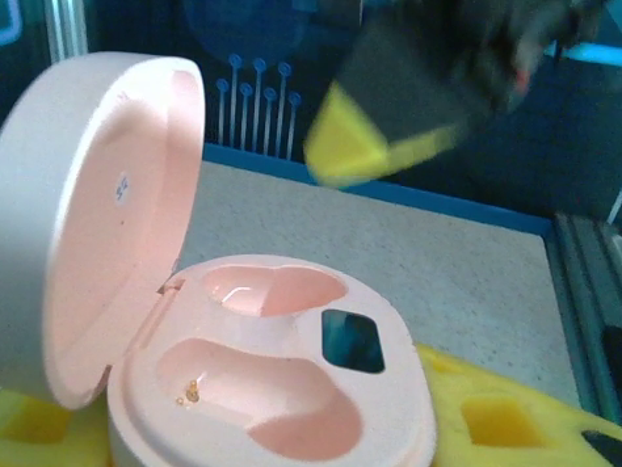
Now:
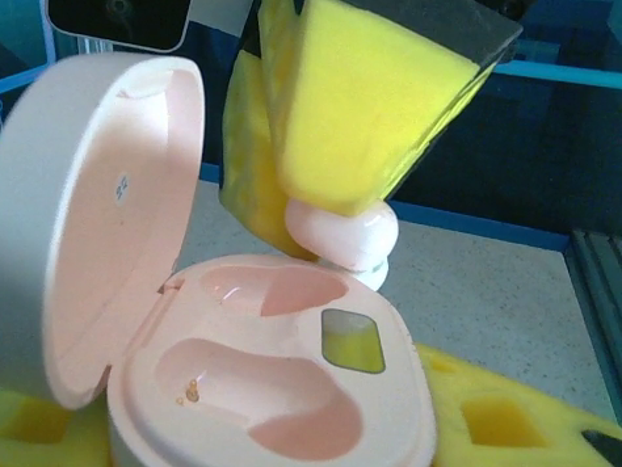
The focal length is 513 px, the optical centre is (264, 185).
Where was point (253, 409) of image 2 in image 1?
moved
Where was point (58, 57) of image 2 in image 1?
[24, 22]
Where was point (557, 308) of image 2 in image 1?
[530, 294]
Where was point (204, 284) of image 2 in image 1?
moved
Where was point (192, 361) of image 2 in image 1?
moved
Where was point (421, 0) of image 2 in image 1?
out of view
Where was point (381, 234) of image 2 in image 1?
moved
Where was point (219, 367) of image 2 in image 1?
moved
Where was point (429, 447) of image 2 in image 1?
on the gripper
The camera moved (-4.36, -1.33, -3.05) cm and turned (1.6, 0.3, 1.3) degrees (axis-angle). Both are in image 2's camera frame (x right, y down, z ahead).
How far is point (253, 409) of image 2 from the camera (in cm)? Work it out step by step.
Same point in image 1: it moved, so can't triangulate
Depth ≈ 6.2 cm
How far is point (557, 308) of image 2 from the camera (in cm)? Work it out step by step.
Same point in image 1: (530, 294)
Lens distortion: small
Without the rotation = (530, 294) rotated by (-1.6, -0.3, -1.3) degrees = (531, 303)
Parallax in x = 531 − 557 = -26 px
Pixels from centre = 531 − 264 = 267 px
Depth = (focal length × move right − pixels from centre × move ahead) ÷ parallax = (513 × (-4.36) − 267 × (-3.05)) ÷ (-26) = (-2236.68 − (-814.35)) ÷ (-26) = -1422.33 ÷ (-26) = 54.7 cm
